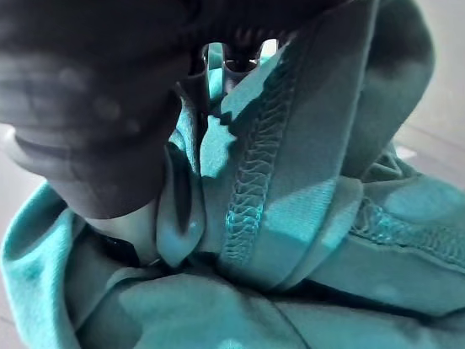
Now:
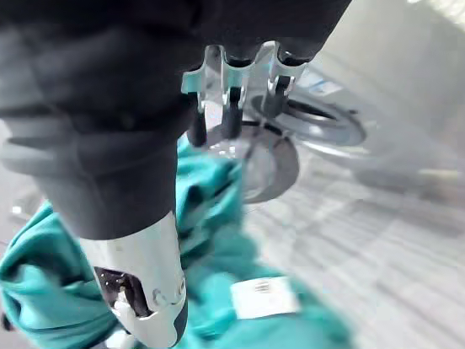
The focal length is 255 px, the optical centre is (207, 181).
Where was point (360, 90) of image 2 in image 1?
[450, 137]
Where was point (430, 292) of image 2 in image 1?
out of view
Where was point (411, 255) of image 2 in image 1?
out of view
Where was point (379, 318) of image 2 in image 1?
out of view
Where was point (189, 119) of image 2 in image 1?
on the gripper
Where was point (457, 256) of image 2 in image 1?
out of view
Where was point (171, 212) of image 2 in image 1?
on the gripper
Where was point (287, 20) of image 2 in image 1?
on the gripper
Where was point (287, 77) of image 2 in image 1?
moved
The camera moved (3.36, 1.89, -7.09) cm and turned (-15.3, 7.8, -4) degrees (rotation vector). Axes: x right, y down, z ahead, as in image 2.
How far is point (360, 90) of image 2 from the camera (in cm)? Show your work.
In image 1: (450, 137)
Lens distortion: small
Without the rotation = (450, 137) rotated by (15.3, -7.8, 4) degrees = (410, 87)
Parallax in x = 410 - 360 = 50 px
Pixels from centre = 410 - 207 = 203 px
Depth = (focal length * move right - pixels from centre * move ahead) / parallax = (255 * 3.36 - 203 * (-7.09)) / 50 = (856.8 - (-1439.27)) / 50 = 2296.07 / 50 = 45.9 cm
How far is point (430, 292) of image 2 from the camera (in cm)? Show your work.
In image 1: out of view, so can't triangulate
Estimated depth: about 65.7 cm
